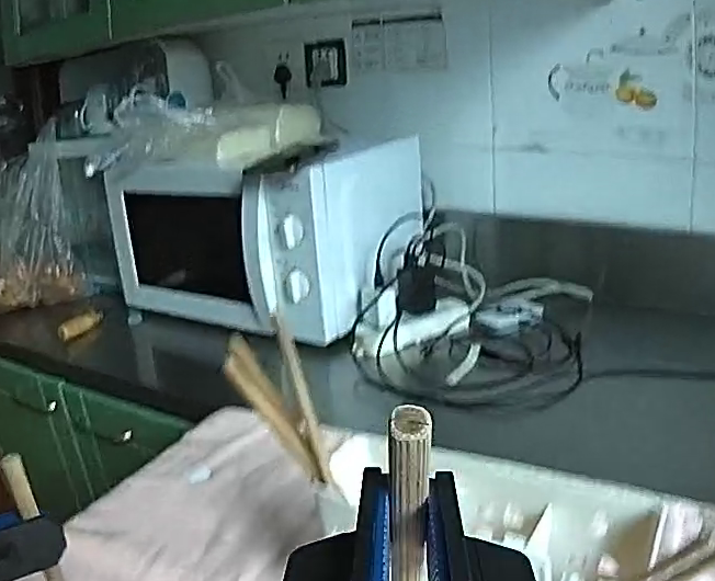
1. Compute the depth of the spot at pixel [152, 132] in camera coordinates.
39.6 in
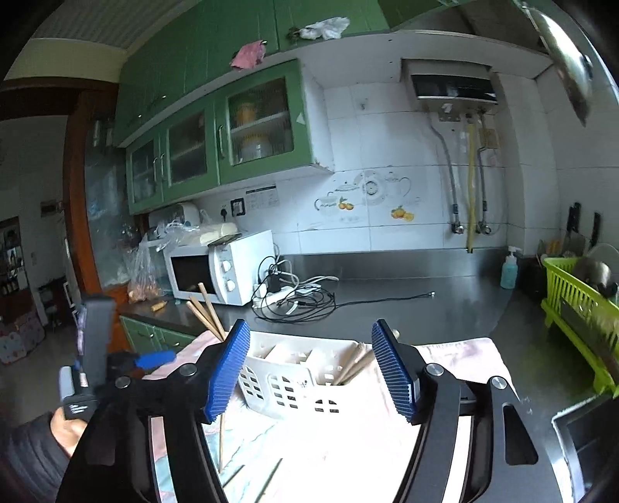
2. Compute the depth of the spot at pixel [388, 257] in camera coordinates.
39.1 in
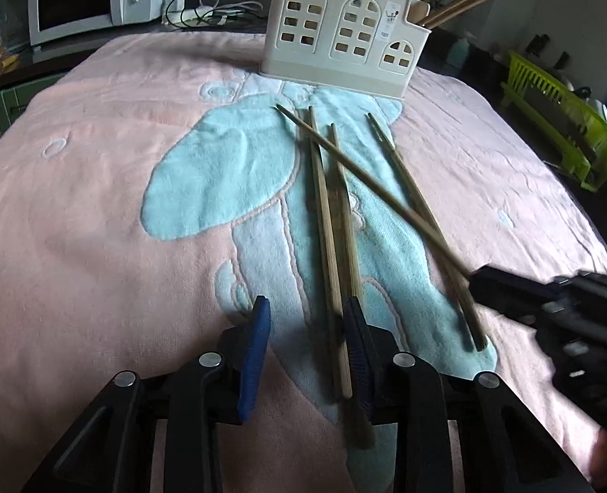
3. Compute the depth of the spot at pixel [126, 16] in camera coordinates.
17.4 in
